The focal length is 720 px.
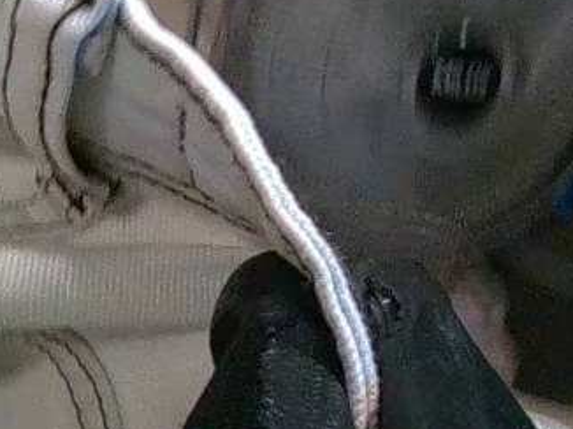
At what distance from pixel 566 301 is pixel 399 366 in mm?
823

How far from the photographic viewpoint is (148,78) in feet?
0.260

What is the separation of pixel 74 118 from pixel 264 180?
0.117 feet

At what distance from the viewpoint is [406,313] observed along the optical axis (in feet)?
0.234

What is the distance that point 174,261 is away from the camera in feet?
0.312

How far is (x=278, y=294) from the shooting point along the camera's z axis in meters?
0.073

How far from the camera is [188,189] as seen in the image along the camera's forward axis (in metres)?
0.090

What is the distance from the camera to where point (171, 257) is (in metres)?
0.095

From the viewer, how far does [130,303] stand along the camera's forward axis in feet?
0.323

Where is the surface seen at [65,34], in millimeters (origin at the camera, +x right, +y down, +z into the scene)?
(-25, -20, 80)

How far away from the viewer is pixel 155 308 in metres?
0.097

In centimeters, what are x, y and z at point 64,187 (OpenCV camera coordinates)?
(-3.2, -0.4, 10.4)

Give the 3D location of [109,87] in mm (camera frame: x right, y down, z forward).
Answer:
(-21, -15, 86)

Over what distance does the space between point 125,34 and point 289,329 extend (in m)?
0.035

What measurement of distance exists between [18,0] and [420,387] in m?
0.066

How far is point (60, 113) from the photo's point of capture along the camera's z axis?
0.091 metres
